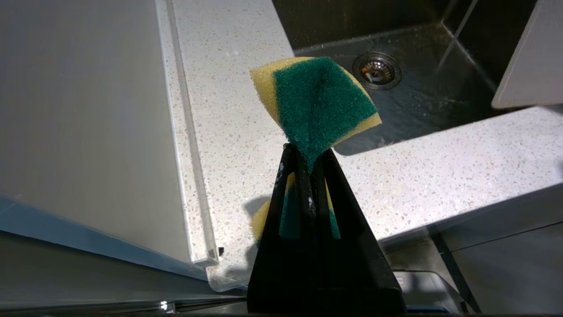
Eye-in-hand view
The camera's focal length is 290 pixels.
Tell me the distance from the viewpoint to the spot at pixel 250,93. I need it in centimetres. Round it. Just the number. 38
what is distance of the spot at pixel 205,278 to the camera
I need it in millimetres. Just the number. 291
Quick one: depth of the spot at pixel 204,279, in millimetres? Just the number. 292
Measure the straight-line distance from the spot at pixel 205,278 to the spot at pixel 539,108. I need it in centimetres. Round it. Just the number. 45
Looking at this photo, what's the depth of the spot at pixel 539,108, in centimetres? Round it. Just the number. 36
